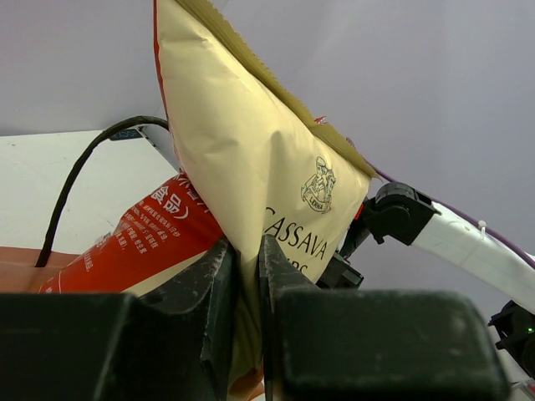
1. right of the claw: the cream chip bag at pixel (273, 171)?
yep
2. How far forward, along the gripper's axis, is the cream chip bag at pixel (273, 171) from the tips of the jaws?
Something like 1.3 cm.
